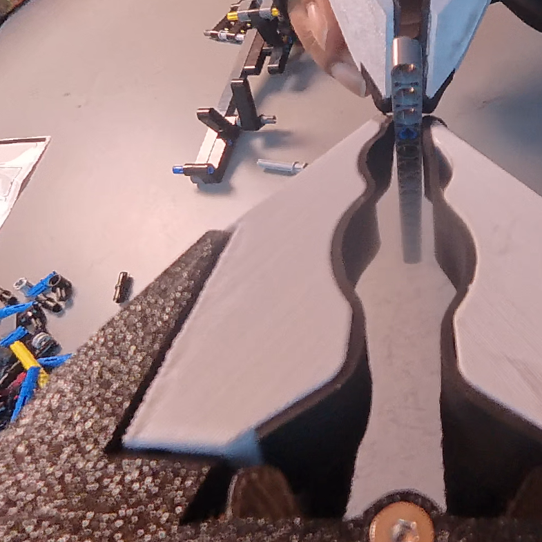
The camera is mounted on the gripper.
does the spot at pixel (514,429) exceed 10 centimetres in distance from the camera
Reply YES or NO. NO
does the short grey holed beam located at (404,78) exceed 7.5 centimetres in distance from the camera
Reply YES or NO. YES
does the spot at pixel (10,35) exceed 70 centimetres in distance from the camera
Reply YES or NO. NO
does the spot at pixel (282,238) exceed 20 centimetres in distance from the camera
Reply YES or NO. NO
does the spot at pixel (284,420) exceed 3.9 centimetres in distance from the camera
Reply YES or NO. YES
